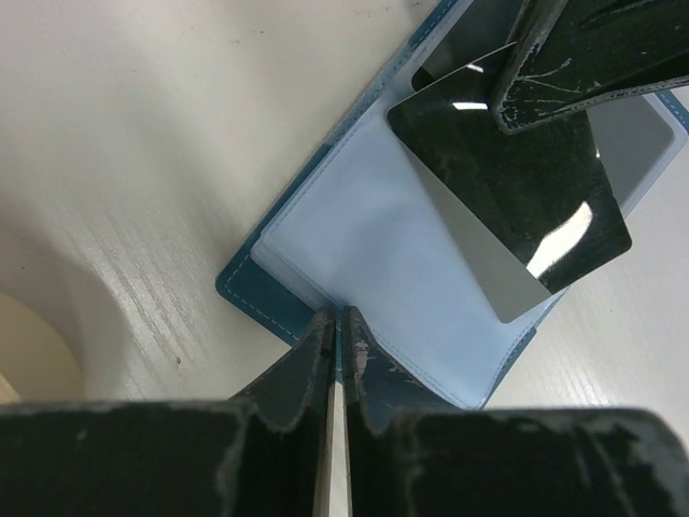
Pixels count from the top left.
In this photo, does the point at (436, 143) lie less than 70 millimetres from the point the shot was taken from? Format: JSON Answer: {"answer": false}
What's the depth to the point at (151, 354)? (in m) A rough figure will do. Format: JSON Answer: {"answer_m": 0.14}
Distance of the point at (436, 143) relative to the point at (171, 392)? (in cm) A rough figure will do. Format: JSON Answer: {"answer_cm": 12}
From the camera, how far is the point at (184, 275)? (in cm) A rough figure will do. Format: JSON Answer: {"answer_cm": 14}
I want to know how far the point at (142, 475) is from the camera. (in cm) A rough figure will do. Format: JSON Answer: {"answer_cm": 3}
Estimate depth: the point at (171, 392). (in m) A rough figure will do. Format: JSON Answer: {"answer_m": 0.15}
